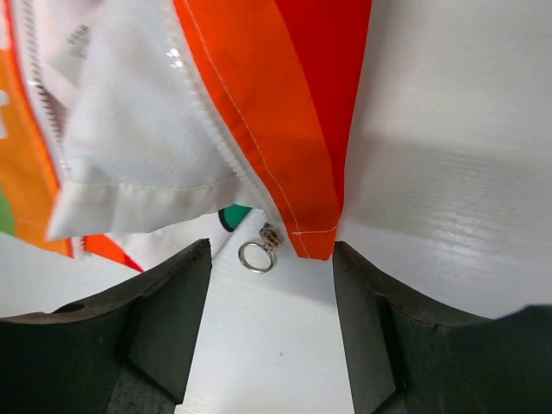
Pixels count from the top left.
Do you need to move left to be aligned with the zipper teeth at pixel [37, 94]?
yes
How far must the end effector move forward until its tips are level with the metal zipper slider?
Roughly 0.02 meters.
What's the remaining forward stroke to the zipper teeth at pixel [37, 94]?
0.07 meters or so.
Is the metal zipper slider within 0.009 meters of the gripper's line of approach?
no
